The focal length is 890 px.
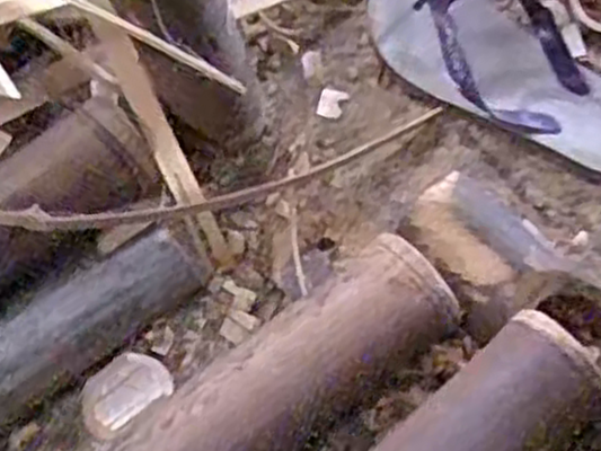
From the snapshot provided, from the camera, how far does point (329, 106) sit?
724 millimetres

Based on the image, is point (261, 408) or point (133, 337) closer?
point (261, 408)

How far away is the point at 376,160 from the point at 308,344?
198 mm

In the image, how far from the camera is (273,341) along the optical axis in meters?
0.593

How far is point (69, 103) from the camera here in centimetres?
67.0

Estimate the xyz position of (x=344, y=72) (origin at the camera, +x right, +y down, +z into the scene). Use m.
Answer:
(0.036, -0.123, 0.728)

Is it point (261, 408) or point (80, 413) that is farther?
point (80, 413)

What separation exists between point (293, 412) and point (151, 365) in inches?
4.51

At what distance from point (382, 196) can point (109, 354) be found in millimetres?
243

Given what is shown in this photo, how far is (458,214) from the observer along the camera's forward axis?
2.014 feet

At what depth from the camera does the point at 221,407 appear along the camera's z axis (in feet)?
1.873

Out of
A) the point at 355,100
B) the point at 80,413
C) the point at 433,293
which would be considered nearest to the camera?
the point at 433,293

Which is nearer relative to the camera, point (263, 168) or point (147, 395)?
point (147, 395)

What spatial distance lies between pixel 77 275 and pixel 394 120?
0.275m

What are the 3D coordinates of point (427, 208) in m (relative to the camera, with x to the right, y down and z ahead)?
(0.088, -0.012, 0.619)

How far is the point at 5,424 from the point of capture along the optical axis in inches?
24.89

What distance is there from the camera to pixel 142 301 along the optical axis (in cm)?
65.3

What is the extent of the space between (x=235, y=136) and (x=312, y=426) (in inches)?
9.28

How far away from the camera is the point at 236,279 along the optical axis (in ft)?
2.207

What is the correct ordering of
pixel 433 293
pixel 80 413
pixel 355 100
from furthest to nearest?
pixel 355 100
pixel 80 413
pixel 433 293

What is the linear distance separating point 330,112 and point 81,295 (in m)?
0.243

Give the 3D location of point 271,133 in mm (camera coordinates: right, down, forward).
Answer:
(-23, -73, 713)

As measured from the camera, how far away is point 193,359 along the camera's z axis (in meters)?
0.648
